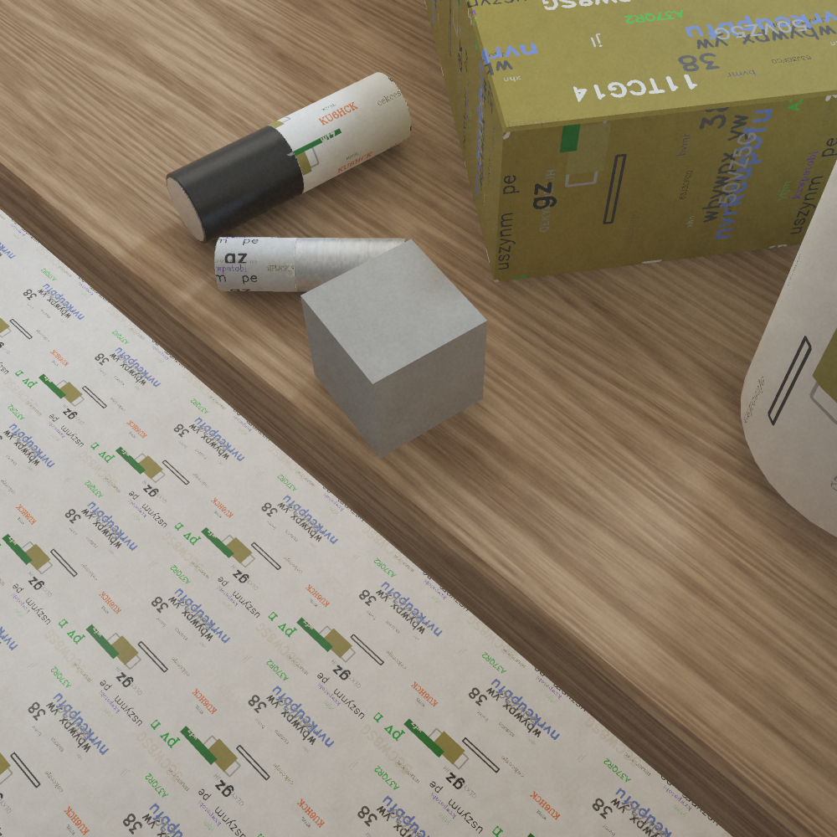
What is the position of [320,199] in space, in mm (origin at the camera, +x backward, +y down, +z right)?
(-294, -64, -29)

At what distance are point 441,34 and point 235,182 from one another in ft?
0.293

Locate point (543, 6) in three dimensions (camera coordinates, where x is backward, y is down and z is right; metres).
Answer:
(-0.256, -0.105, 0.032)

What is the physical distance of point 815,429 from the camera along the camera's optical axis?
208mm

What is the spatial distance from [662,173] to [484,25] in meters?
0.058

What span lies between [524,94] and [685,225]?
0.195ft

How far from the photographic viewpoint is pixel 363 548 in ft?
3.592

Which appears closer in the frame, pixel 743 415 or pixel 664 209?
pixel 743 415

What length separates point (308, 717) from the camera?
0.993m

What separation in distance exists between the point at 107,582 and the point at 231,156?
887 mm

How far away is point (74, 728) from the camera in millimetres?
992

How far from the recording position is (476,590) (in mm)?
239

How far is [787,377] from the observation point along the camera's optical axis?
0.212 metres

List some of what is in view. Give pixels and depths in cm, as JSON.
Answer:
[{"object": "battery", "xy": [289, 156], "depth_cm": 27.8}]

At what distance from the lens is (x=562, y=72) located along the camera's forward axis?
0.793ft

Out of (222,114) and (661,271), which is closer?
(661,271)

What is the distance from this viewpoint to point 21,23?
34.4 cm

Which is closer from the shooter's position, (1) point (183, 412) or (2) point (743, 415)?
(2) point (743, 415)
